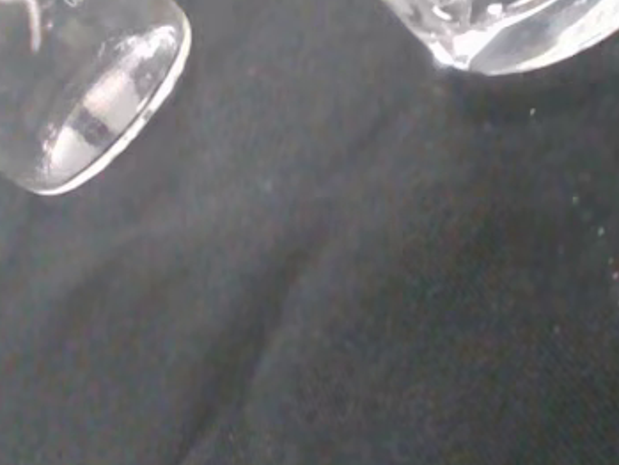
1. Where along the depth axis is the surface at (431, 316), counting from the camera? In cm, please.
about 14.7 centimetres
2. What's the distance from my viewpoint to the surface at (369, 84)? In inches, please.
about 7.9 inches
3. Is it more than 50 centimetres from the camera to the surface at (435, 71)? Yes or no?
no
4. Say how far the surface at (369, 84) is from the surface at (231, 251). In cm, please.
about 4.0 centimetres
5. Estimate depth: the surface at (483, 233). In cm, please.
about 15.0 centimetres
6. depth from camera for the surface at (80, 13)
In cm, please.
about 26.8 centimetres
